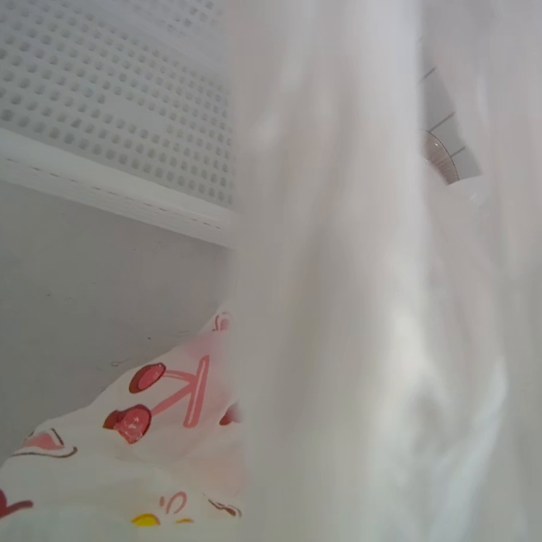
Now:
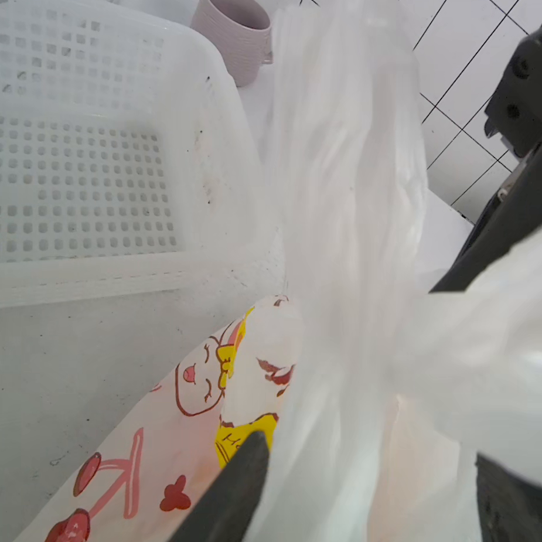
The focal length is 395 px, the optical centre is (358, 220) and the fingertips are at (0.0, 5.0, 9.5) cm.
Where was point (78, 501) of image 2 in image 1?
[139, 398]
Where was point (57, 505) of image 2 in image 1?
[114, 395]
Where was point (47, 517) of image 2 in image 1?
[106, 403]
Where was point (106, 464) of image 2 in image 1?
[171, 373]
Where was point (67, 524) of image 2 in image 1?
[126, 414]
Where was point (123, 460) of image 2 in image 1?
[189, 375]
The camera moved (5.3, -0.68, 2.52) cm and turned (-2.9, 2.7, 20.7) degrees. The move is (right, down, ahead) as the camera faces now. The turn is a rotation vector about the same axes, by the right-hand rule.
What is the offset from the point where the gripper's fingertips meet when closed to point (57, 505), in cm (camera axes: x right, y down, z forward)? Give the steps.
In image 1: (114, 395)
Lens distortion: small
Without the rotation = (114, 395) rotated by (2.9, -2.7, -20.7) degrees = (170, 454)
Disparity in x = 170 - 57 = 113 px
Pixels from centre = 170 - 358 = -188 px
Depth = (focal length * move right - pixels from centre * move ahead) / disparity = (395 * 5.3 - (-188) * 2.52) / 113 = (2093.5 - (-473.76)) / 113 = 2567.26 / 113 = 22.7 cm
Right of the camera ~ -17.4 cm
Down from the camera ~ 15.3 cm
From the fingertips = (right, down, depth) - fingertips = (-17.4, 15.3, 22.7) - (0.0, 5.0, 9.5) = (-17.4, 10.3, 13.2) cm
Between the fingers? no
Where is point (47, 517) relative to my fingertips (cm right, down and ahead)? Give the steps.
In image 1: (106, 403)
Lens distortion: small
Without the rotation = (106, 403) rotated by (2.9, -2.7, -20.7) degrees = (165, 464)
Disparity in x = 165 - 47 = 118 px
Pixels from centre = 165 - 358 = -193 px
Depth = (focal length * move right - pixels from centre * move ahead) / disparity = (395 * 5.3 - (-193) * 2.52) / 118 = (2093.5 - (-486.36)) / 118 = 2579.86 / 118 = 21.9 cm
Right of the camera ~ -17.4 cm
Down from the camera ~ 15.4 cm
From the fingertips = (right, down, depth) - fingertips = (-17.4, 15.4, 21.9) - (0.0, 5.0, 9.5) = (-17.4, 10.4, 12.4) cm
Between the fingers? no
